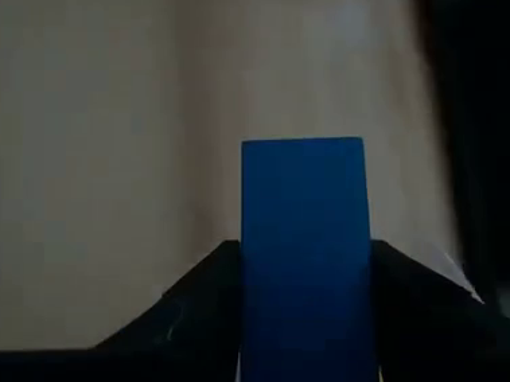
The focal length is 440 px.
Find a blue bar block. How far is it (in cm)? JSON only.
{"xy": [308, 351], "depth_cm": 8.9}
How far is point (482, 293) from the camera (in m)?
0.408
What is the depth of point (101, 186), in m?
0.234
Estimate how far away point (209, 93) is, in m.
0.282
